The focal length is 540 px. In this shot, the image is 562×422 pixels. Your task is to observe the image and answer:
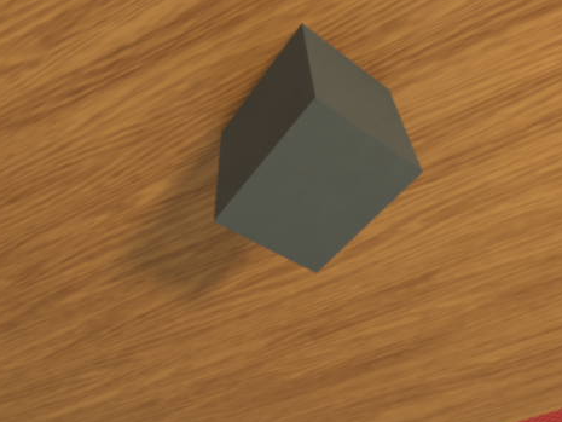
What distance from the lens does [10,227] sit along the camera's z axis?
0.280m

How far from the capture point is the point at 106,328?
0.332 metres

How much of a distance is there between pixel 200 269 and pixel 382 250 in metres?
0.104

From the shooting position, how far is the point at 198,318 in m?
0.330

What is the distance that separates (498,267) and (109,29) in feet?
0.792

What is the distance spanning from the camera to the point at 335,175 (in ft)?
0.620

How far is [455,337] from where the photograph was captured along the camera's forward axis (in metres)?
0.352

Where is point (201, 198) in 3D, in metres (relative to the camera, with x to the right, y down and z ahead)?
(-0.040, -0.006, 0.273)

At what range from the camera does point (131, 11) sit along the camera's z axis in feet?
0.711

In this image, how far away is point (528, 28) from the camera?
0.737ft

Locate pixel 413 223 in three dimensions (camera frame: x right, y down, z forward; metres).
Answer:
(0.072, 0.007, 0.288)

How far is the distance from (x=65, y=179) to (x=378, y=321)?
0.201m

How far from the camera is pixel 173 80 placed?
0.769 feet
